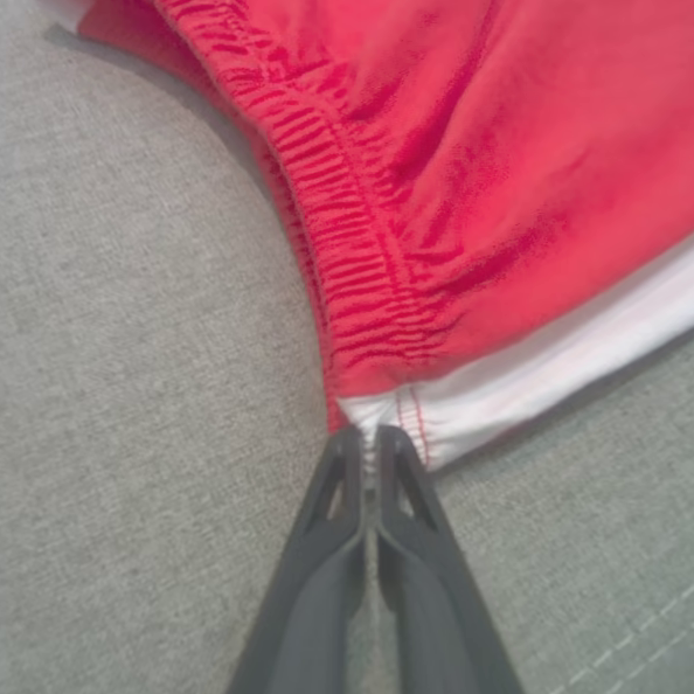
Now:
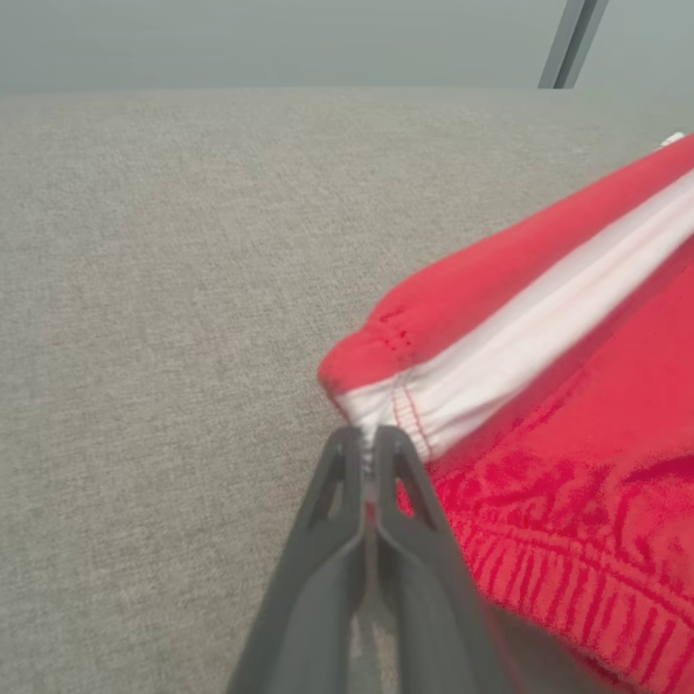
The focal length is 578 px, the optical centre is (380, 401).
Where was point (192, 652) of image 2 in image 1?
out of view
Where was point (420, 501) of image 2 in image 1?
on the gripper
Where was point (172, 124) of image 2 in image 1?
out of view
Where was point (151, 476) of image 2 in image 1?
out of view
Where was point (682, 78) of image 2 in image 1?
out of view
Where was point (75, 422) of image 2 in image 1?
out of view
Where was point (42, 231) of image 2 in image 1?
out of view
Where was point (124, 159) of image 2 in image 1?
out of view
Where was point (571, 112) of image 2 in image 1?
out of view
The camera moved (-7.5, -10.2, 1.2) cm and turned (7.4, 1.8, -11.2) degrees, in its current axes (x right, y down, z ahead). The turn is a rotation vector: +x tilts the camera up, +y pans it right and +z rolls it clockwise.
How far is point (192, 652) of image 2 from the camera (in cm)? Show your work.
Match in image 1: out of view, so can't triangulate
Depth ≈ 12.0 cm
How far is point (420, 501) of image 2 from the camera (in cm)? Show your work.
Match in image 1: it moves with the camera, so can't triangulate
Depth ≈ 8.5 cm
